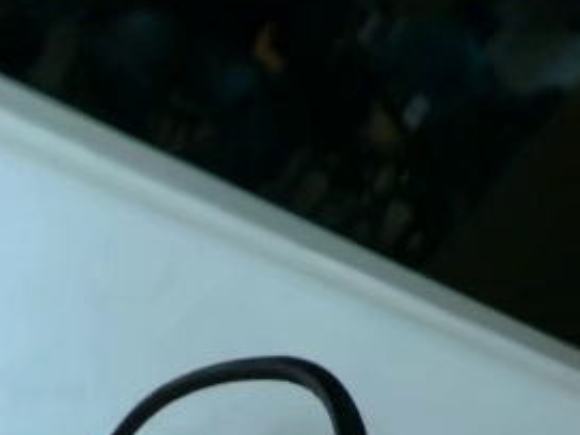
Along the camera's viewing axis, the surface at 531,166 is 98.4 centimetres out.
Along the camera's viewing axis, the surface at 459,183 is 98.2 centimetres out.
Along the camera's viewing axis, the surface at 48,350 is 60.4 centimetres out.
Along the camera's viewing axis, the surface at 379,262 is 67.1 centimetres out.
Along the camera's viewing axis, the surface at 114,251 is 56.7 centimetres out.
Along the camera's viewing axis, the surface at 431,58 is 90.8 centimetres out.
